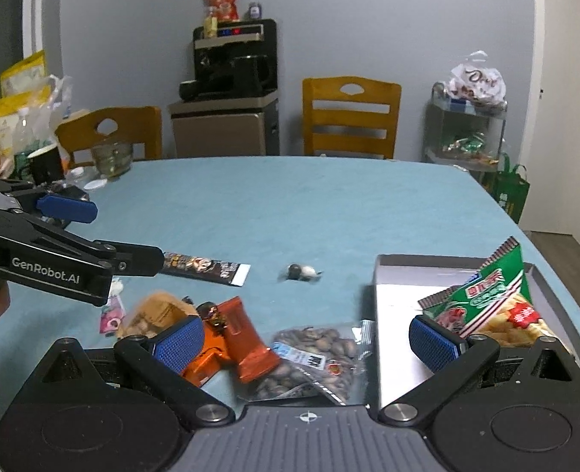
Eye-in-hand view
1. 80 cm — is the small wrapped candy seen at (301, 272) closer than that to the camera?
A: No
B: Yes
B
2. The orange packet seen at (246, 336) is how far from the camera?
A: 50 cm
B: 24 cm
B
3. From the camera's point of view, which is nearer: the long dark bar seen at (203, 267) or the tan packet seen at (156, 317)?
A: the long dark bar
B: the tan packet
B
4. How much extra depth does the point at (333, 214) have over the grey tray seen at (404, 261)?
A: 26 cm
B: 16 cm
B
